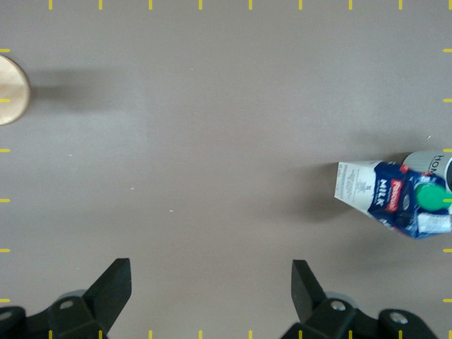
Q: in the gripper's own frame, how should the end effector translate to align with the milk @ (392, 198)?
Right: 0.243 metres / up: 0.006 metres.
